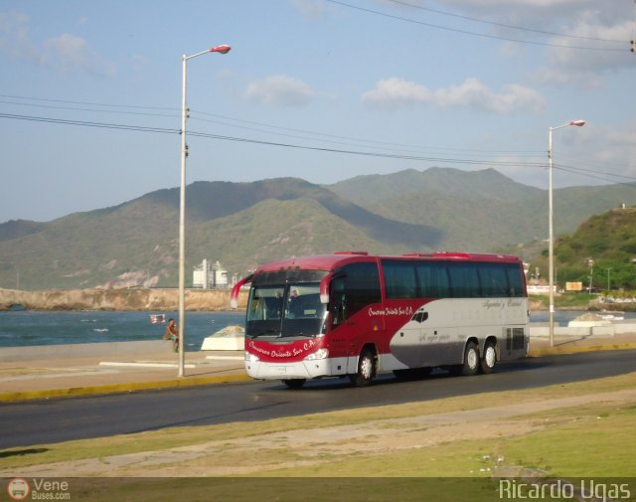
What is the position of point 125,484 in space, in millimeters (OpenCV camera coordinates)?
(-2111, 2564, 12367)

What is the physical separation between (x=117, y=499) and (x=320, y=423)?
7843mm

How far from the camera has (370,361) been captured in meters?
30.2

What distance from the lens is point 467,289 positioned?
34219 mm

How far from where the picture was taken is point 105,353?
45.4 meters

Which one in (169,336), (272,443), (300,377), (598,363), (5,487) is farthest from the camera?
(169,336)

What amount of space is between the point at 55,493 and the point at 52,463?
2589 mm

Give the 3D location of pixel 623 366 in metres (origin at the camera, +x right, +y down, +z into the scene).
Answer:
(10.11, 3.82, 37.28)

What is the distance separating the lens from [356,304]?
29.5 m

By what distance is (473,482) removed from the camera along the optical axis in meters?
11.5

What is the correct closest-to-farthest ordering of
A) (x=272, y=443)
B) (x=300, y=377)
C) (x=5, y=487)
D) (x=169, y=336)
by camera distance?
(x=5, y=487) < (x=272, y=443) < (x=300, y=377) < (x=169, y=336)

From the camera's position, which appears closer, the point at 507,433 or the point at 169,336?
the point at 507,433

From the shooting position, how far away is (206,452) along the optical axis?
49.5 ft

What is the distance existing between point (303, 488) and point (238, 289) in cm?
2013

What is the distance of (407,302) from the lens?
3167 centimetres

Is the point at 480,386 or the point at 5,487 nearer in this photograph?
the point at 5,487

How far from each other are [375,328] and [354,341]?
106cm

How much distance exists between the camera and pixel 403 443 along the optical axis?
15.6m

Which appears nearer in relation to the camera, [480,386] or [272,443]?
[272,443]

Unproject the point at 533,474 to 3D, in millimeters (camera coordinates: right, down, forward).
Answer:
(2221, 2308, 11625)

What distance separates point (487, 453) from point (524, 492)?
314 centimetres

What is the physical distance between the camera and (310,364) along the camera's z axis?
28016 millimetres

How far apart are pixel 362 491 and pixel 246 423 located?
329 inches
